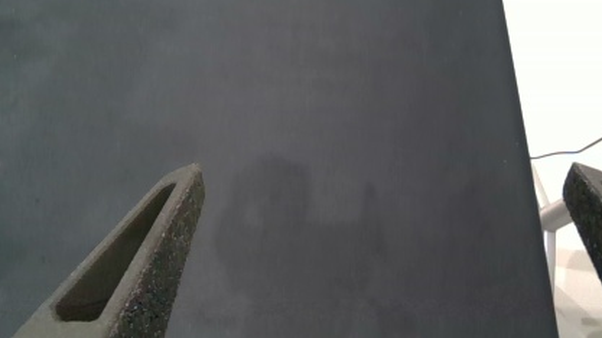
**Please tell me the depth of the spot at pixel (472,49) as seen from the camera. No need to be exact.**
The depth is 48 cm.

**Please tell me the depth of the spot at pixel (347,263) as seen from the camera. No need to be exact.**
The depth is 37 cm.

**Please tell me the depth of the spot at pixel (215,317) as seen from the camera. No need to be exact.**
The depth is 34 cm.

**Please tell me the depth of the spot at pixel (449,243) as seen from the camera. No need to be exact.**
The depth is 39 cm.

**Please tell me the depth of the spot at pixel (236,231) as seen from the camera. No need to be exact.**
The depth is 37 cm.

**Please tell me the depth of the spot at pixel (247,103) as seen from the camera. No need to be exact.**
The depth is 42 cm.

